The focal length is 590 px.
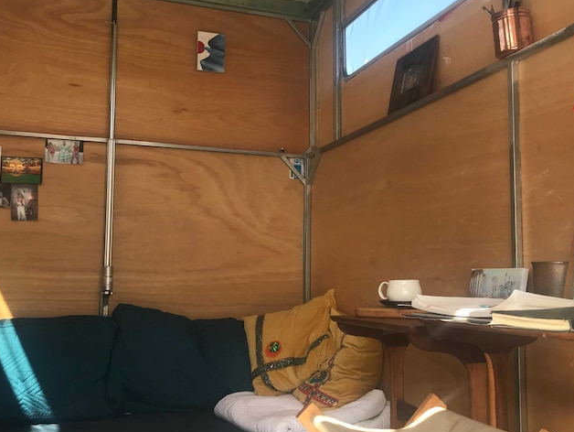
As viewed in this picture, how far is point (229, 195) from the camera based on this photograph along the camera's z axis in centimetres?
338

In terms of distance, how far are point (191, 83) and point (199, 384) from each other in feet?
5.42

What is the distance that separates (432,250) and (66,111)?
2057mm

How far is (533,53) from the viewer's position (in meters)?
1.80

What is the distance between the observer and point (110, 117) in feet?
10.5

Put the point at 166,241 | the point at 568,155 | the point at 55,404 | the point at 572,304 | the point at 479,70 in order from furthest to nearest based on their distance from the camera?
the point at 166,241
the point at 55,404
the point at 479,70
the point at 568,155
the point at 572,304

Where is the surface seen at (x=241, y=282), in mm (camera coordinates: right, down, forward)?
(-255, 376, 3348)

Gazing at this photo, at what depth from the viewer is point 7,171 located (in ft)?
9.86

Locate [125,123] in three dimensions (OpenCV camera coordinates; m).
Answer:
(-0.87, -0.50, 3.24)

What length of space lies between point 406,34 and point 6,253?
7.18ft

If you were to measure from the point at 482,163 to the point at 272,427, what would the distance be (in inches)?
49.4

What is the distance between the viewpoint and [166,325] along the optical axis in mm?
2910

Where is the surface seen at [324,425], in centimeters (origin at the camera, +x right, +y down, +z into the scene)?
(9, 48, 134)

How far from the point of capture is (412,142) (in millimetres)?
2429

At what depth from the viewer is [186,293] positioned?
3.24 metres

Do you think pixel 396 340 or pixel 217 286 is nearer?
pixel 396 340

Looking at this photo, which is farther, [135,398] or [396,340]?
[135,398]

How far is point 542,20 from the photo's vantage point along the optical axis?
179cm

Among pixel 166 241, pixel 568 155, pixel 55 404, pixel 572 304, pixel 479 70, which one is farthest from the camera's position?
pixel 166 241

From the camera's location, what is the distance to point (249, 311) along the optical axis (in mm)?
3339

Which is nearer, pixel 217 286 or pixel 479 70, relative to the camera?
pixel 479 70

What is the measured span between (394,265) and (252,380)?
36.2 inches

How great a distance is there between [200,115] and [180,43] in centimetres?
42
